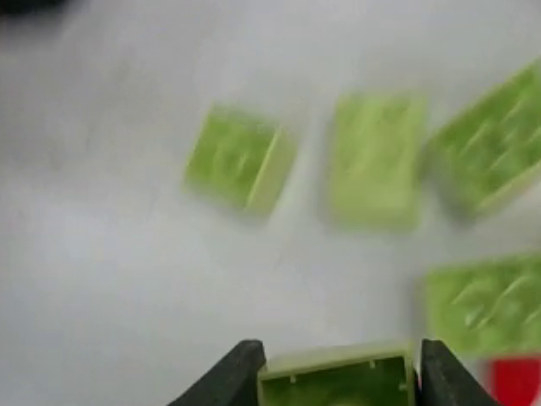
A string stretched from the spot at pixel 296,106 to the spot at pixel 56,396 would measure one hundred fifty-eight millimetres.
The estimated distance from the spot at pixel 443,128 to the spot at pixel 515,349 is seventy-eight millimetres.
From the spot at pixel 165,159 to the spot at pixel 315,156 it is sixty-seven millimetres.
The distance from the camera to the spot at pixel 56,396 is two hundred ninety-seven millimetres.
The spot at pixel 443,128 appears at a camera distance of two hundred thirty-one millimetres.
